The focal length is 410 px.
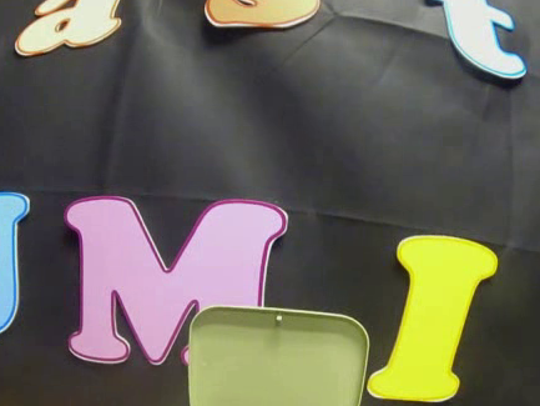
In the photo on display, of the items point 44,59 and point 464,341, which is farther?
point 44,59

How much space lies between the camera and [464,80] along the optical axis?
59.1cm

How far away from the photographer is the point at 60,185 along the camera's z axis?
0.600m

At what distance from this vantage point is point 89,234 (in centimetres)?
58.3

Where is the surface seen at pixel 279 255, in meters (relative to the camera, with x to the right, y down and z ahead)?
(0.014, 0.085, 0.570)

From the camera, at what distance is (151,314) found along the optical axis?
22.34 inches

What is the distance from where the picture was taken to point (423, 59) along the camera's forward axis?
60.0cm

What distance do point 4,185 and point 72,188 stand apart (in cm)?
14.8

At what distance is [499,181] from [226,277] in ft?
1.501

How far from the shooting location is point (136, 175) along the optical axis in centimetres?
59.6

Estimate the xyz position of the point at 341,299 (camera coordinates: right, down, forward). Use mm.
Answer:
(104, 155, 560)

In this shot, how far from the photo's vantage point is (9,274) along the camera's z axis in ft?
1.906

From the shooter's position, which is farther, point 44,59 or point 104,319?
point 44,59

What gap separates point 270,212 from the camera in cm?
57.4

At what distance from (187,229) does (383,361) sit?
373 millimetres

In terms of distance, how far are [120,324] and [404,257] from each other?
17.66 inches

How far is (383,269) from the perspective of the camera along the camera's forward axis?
55.9cm

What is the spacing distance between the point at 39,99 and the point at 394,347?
0.765 m

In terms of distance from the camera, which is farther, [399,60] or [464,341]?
[399,60]

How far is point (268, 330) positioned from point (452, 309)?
314mm

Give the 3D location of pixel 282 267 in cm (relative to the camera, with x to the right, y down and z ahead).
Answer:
(1.8, 10.5, 56.9)
